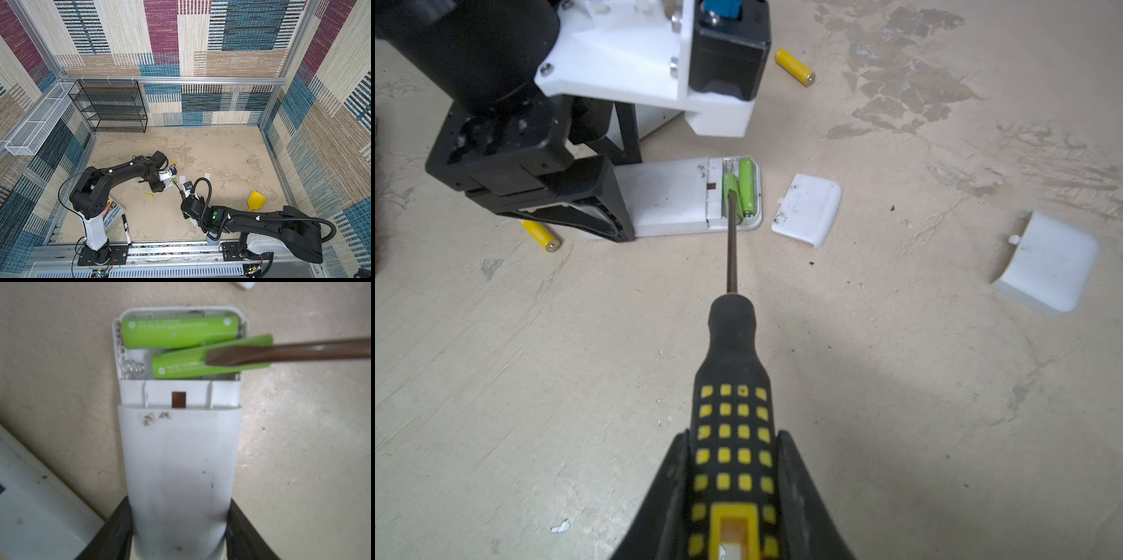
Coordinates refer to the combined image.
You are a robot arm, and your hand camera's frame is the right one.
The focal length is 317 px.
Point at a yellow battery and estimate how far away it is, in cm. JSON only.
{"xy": [540, 234], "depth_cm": 22.3}
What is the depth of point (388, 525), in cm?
17.2
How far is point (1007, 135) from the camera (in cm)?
22.4
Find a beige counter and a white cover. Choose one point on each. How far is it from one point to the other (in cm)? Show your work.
Beige counter: pixel (918, 387), depth ≈ 16.8 cm
White cover: pixel (808, 208), depth ≈ 21.2 cm
Gap across the image ≈ 10.9 cm
Depth gap = 21.2 − 16.8 = 4.4 cm
Total distance = √(gap across the image² + depth gap²) = √(10.9² + 4.4²) = 11.8 cm
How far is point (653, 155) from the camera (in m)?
0.253
